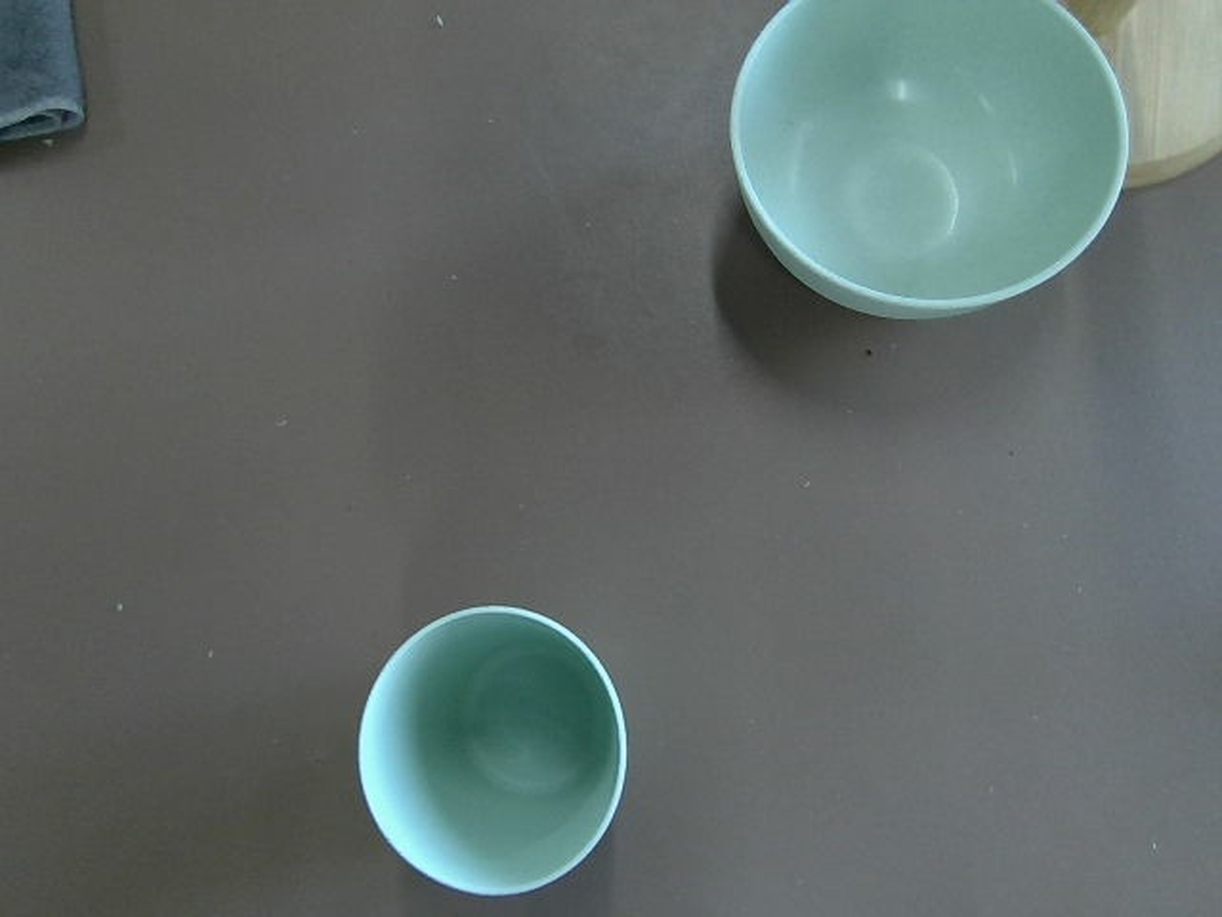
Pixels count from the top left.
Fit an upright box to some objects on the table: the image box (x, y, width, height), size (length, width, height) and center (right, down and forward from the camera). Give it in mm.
- light green cup: [359, 606, 267, 290]; [77, 70, 77]; [-34, 91, 290] mm

